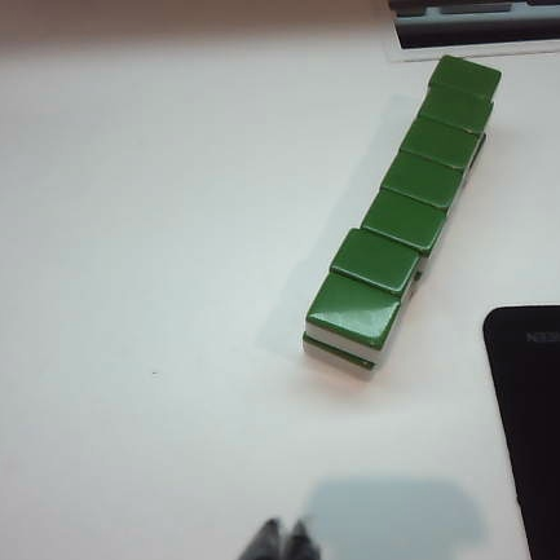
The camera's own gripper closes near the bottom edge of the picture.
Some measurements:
Input: Sideways, where's the tile at pixel (436, 141) compared to the fingertips?
Output: Right 6.7 cm
Input: Along the approach direction, how far is the tile at pixel (436, 141) past the fingertips?
Output: 31.2 cm
